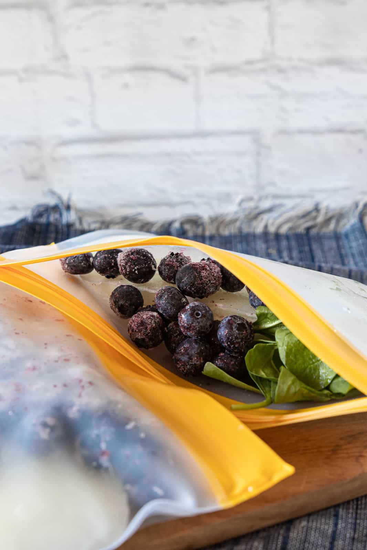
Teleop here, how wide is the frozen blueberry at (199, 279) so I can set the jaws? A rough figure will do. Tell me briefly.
15 mm, roughly.

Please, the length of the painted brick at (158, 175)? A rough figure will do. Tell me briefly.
It's 174 mm long.

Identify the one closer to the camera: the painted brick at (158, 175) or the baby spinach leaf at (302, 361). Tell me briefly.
Pretty sure it's the baby spinach leaf.

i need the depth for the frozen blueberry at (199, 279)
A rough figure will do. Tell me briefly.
Roughly 322 mm.

